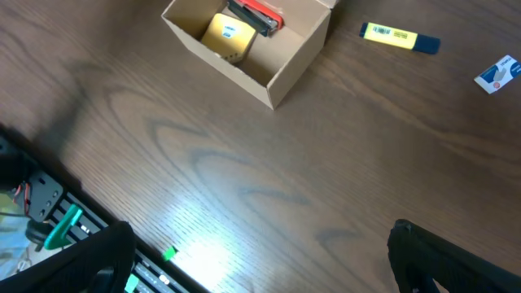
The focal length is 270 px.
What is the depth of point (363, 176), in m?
0.396
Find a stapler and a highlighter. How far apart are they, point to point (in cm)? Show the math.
Stapler: pixel (256, 15), depth ≈ 43.1 cm
Highlighter: pixel (383, 33), depth ≈ 40.9 cm
Gap across the image ≈ 20.2 cm
Depth gap = 43.1 - 40.9 = 2.2 cm
Straight-line distance = √(gap across the image² + depth gap²) = √(20.2² + 2.2²) = 20.3 cm
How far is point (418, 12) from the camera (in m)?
0.420
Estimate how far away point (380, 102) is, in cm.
40.7
